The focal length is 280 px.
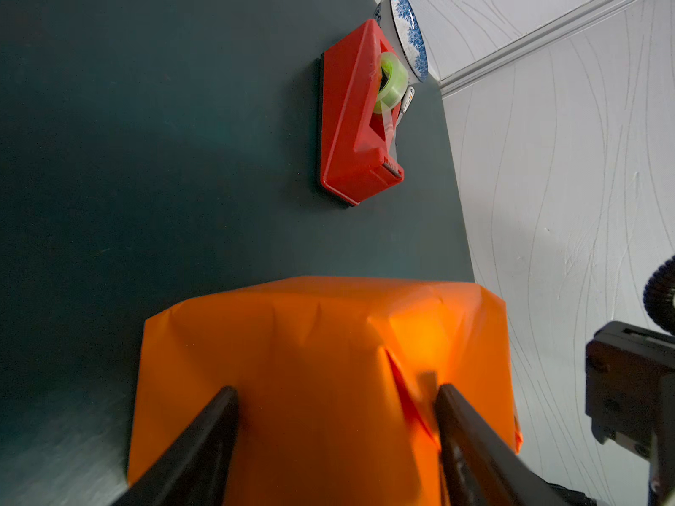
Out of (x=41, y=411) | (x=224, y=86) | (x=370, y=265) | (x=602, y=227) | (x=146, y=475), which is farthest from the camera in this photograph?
(x=602, y=227)

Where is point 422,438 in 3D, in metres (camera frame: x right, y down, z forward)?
(0.024, 0.049, 0.081)

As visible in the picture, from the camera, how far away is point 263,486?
0.288ft

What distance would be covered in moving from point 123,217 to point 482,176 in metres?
0.738

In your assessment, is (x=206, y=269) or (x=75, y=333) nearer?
(x=75, y=333)

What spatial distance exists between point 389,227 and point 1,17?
0.342 meters

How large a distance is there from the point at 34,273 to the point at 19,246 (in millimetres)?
12

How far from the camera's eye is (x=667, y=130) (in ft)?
1.725

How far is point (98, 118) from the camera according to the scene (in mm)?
142

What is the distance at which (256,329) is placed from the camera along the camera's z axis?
100mm

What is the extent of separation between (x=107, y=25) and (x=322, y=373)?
20.5 centimetres

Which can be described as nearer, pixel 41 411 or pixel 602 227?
pixel 41 411

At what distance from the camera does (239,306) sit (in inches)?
4.21

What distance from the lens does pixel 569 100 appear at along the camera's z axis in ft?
1.975

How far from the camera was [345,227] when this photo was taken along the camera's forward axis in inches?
11.67

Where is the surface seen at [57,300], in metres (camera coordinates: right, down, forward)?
(-0.122, 0.019, 0.122)

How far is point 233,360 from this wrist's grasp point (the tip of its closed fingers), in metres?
0.038

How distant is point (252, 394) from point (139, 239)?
0.106 m

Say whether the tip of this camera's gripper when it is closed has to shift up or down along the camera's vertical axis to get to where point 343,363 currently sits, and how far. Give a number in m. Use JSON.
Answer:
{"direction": "up", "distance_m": 0.018}

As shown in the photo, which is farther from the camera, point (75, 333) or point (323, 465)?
point (75, 333)

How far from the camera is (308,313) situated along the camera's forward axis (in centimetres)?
9.1

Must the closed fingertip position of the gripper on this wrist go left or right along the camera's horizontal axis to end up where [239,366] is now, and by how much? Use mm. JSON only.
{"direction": "left", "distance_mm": 33}

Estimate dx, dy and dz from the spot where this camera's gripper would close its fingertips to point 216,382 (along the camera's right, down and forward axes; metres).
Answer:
(-0.044, -0.003, 0.011)

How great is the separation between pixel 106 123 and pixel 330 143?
0.170 meters

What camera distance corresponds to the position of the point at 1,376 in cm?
10.8

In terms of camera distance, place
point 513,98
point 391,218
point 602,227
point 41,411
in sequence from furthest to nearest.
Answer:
point 513,98 → point 602,227 → point 391,218 → point 41,411

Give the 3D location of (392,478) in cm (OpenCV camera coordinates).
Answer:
(1.4, 5.2, 7.3)
